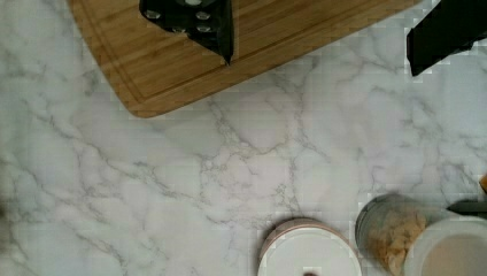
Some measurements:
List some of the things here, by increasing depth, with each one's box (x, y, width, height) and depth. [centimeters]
- clear jar: [355, 193, 104, 83], 37.1 cm
- round white lid container: [258, 227, 104, 49], 37.9 cm
- wooden cutting board: [70, 0, 349, 117], 41.7 cm

